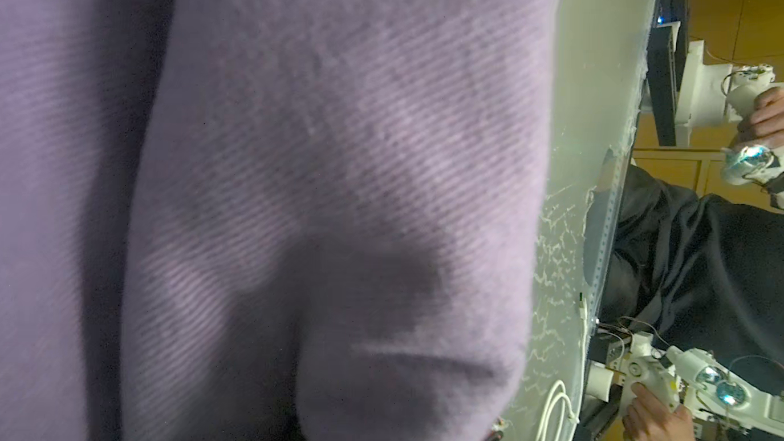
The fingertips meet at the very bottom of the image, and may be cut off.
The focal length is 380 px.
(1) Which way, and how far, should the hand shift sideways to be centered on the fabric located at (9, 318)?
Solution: Left: 4.9 cm.
